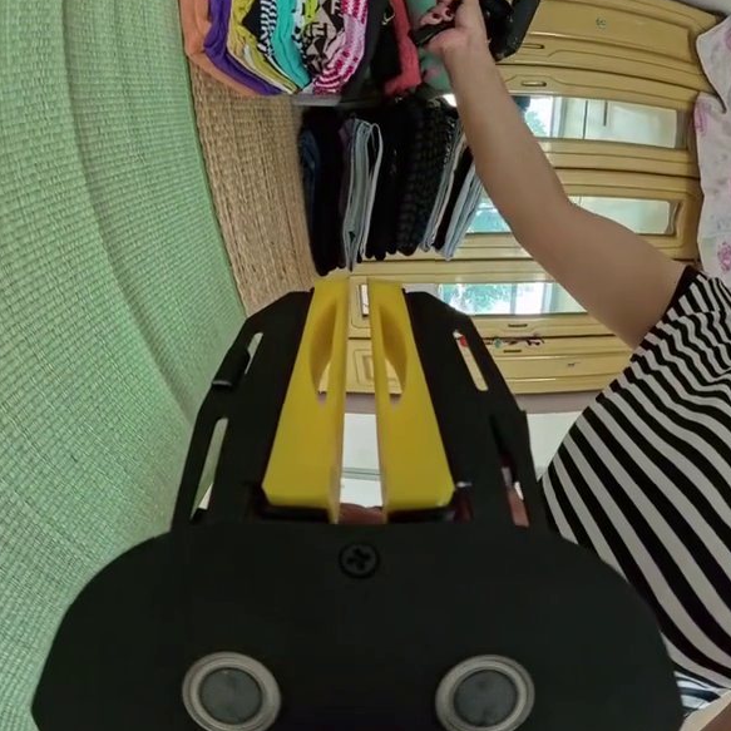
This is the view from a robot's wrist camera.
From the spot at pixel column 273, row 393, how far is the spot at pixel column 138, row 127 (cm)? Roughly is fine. around 37cm
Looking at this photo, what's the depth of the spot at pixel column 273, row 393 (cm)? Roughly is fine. around 8cm
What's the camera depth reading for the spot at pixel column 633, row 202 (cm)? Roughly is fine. around 107cm
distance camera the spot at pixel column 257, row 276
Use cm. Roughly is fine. around 57cm
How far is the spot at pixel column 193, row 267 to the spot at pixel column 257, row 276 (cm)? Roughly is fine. around 18cm
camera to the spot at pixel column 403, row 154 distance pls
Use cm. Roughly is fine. around 72cm
